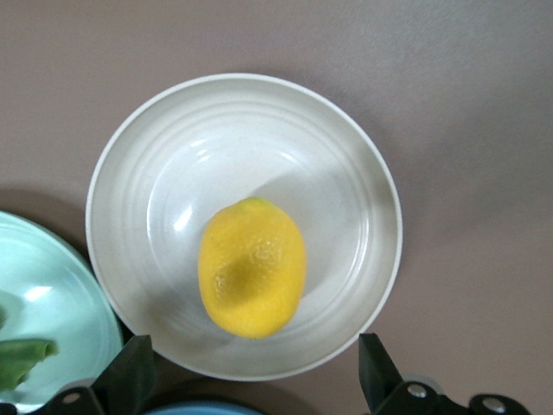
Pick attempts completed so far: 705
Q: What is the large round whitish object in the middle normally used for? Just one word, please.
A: Serving
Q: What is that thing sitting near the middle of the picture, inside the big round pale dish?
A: A yellow lemon
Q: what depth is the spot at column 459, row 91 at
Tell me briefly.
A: 212 mm or so.
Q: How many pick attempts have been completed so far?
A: So far, 705 pick attempts have been completed.
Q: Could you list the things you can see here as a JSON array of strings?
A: ["white plate", "lemon", "mint green plate", "green leafy-looking item", "blue rounded object", "black gripper fingers"]
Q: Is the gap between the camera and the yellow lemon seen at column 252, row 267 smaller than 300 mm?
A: yes
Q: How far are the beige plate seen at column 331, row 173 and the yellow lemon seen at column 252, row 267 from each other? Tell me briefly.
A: Around 82 mm, point to point.
